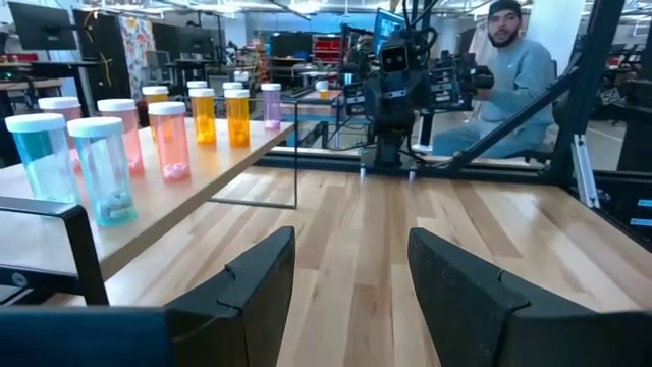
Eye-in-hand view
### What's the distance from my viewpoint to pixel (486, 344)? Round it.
Around 7 centimetres

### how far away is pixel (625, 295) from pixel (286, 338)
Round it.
Around 39 centimetres

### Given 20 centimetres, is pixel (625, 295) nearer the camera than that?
Nope

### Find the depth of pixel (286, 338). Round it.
Around 31 centimetres

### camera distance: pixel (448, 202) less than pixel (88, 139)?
Nope

